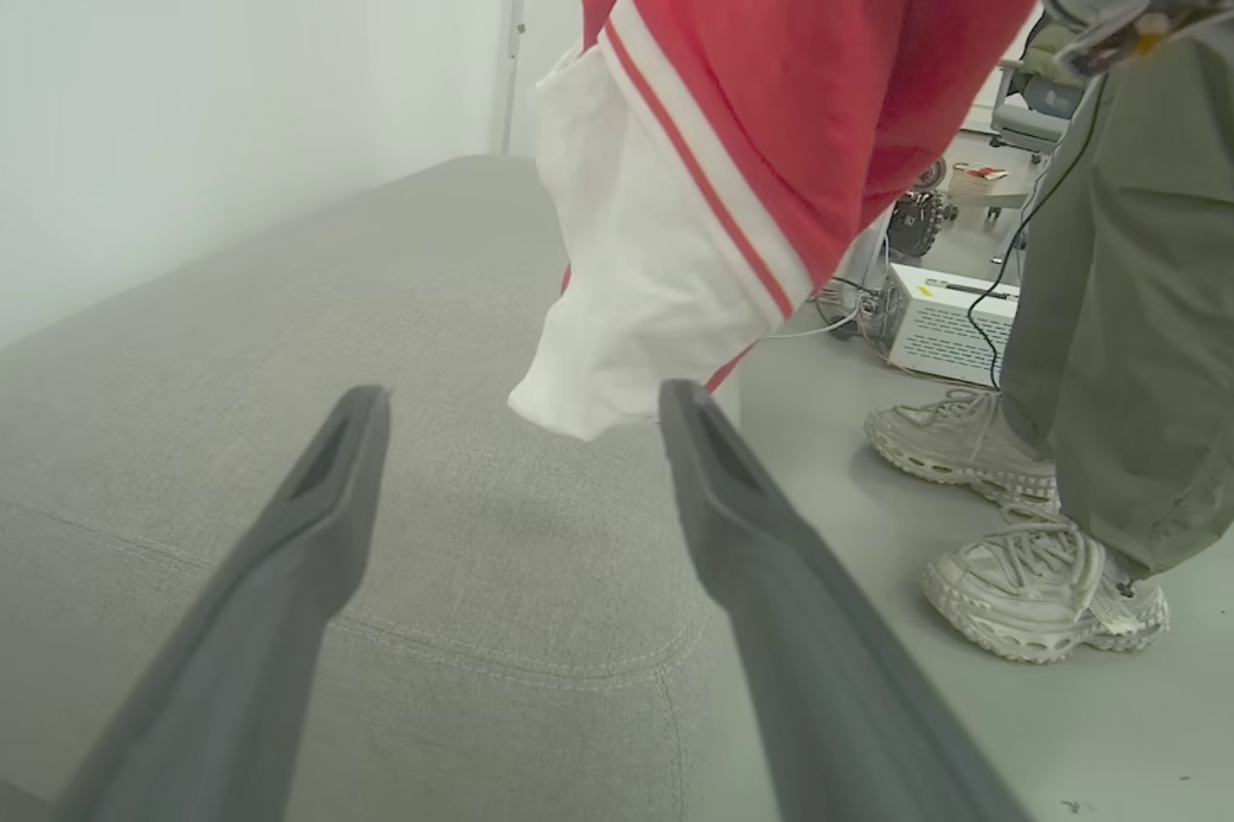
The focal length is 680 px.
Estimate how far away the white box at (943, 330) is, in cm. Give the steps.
Real size ≈ 20.4 cm
Endpoints: (934, 374), (956, 275)
Apparent size = √((956 - 934)² + (374 - 275)²) = 101 px
Distance = focal length × real size / apparent size = 680 × 20.4 / 101 = 137.3 cm
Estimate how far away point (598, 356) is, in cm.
21.9
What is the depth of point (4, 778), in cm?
42.5
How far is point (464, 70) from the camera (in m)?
1.438
